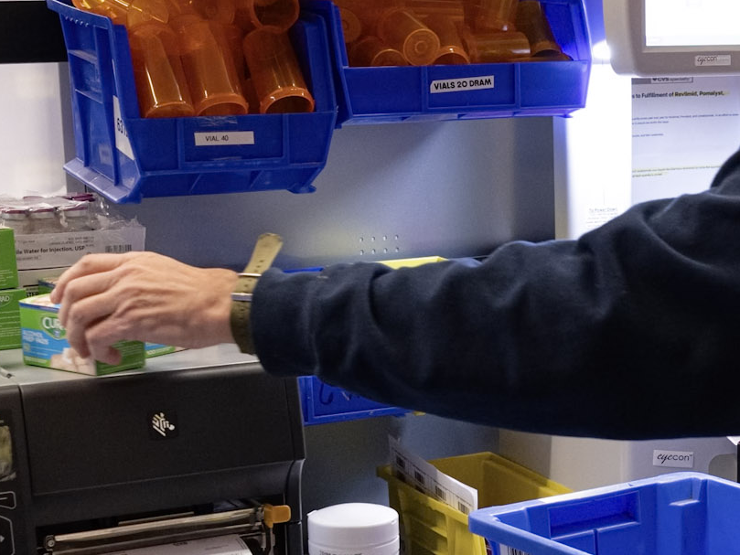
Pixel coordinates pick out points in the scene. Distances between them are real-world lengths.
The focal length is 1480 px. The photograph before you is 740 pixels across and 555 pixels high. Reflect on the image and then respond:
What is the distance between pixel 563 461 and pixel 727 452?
242 millimetres

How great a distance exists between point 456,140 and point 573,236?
0.25m

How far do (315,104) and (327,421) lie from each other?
492mm

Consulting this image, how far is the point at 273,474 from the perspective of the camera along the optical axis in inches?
68.7

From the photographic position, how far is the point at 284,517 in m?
1.74

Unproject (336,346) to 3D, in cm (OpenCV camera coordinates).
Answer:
(-3, 7, 141)

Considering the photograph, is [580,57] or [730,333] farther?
[580,57]

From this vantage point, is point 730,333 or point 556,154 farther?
point 556,154

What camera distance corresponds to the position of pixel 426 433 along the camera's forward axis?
2.39m

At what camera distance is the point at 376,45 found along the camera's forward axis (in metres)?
2.02

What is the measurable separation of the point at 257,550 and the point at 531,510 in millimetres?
348

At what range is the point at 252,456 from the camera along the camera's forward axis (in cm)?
171

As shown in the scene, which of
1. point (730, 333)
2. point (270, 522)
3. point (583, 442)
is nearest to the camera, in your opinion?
point (730, 333)

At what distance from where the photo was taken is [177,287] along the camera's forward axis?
1.54 metres

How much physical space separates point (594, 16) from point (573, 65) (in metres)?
0.10

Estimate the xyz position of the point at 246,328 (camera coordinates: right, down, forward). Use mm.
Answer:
(-123, 51, 1482)

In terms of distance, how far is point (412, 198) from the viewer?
2362 millimetres

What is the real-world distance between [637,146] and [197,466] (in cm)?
87

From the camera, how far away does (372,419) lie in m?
2.32

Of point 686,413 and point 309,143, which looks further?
point 309,143

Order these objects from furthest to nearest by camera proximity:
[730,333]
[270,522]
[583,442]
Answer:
[583,442] > [270,522] > [730,333]

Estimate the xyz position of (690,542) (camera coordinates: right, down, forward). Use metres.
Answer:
(0.43, 0.36, 1.98)

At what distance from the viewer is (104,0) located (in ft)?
6.25
